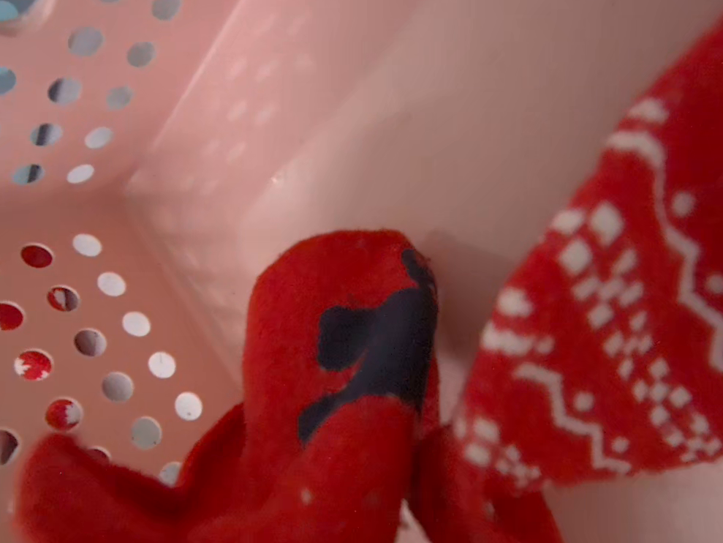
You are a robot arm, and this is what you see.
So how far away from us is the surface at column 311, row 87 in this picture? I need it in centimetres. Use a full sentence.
In this image, the depth of the surface at column 311, row 87 is roughly 13.5 centimetres.

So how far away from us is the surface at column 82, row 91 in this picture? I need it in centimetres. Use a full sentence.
In this image, the depth of the surface at column 82, row 91 is roughly 13.0 centimetres.

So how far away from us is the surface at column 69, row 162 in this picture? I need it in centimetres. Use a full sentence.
In this image, the depth of the surface at column 69, row 162 is roughly 14.6 centimetres.

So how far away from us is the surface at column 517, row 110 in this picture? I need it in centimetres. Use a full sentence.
In this image, the depth of the surface at column 517, row 110 is roughly 11.3 centimetres.

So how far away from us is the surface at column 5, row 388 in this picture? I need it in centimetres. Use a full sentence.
In this image, the depth of the surface at column 5, row 388 is roughly 12.1 centimetres.

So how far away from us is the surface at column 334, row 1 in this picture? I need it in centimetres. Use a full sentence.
In this image, the depth of the surface at column 334, row 1 is roughly 12.8 centimetres.

